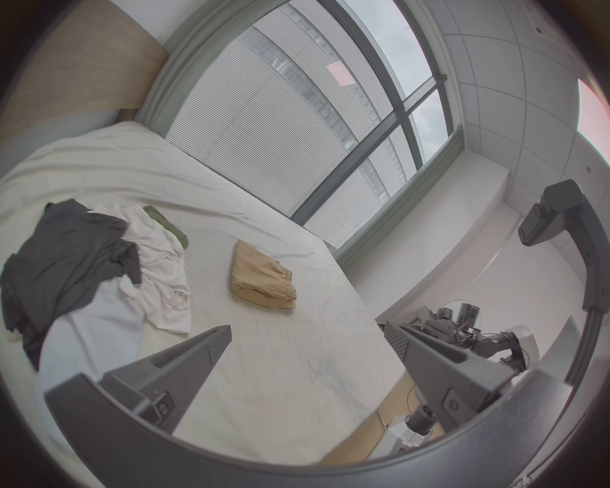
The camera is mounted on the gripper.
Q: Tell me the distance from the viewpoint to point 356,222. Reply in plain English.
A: 195 centimeters, roughly.
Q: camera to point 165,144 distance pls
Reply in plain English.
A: I'd say 72 centimeters.
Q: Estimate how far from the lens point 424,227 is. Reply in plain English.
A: I'd estimate 179 centimeters.
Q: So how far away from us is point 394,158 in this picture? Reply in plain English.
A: Close to 159 centimeters.
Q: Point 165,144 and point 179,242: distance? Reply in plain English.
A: Roughly 87 centimeters in a straight line.
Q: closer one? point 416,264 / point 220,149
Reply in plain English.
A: Point 220,149, I think.
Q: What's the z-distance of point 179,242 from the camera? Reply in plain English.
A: I'd estimate 37 centimeters.
